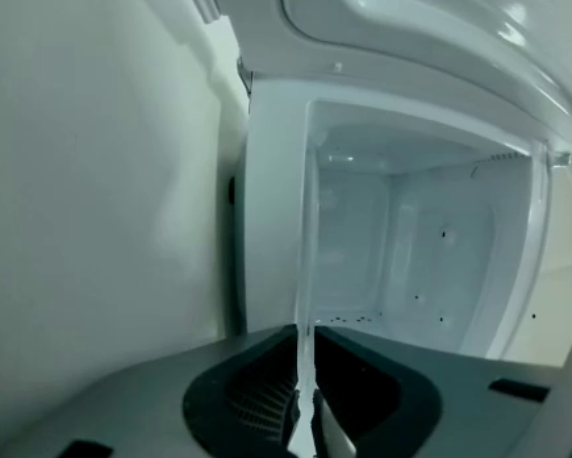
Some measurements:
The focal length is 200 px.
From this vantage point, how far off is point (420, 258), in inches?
I'd estimate 10.4 inches.

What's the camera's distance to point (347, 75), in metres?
Roughly 0.069 metres from the viewpoint.

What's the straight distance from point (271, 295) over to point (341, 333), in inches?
roughly 1.5 inches

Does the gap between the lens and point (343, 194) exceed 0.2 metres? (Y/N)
Y

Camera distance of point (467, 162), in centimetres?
Roughly 14.6 centimetres from the viewpoint.

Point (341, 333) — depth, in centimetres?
Its depth is about 8.6 centimetres.

